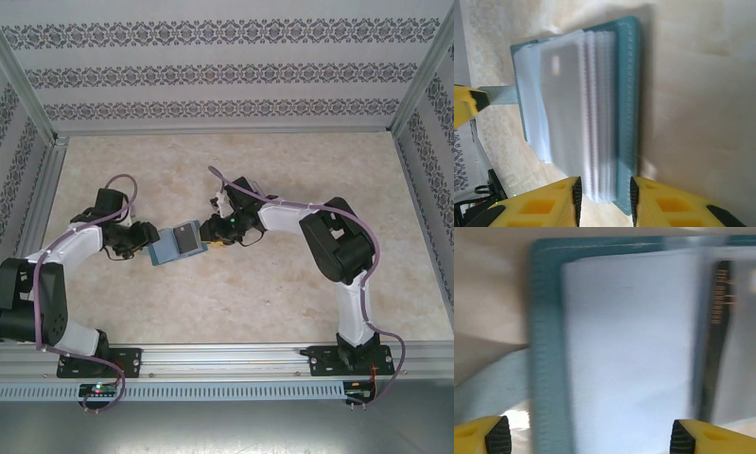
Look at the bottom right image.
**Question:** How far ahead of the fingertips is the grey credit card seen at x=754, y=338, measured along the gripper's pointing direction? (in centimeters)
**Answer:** The grey credit card seen at x=754, y=338 is 7.0 cm ahead.

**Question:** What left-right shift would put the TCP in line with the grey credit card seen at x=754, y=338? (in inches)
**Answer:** For the grey credit card seen at x=754, y=338: 3.2 in to the right.

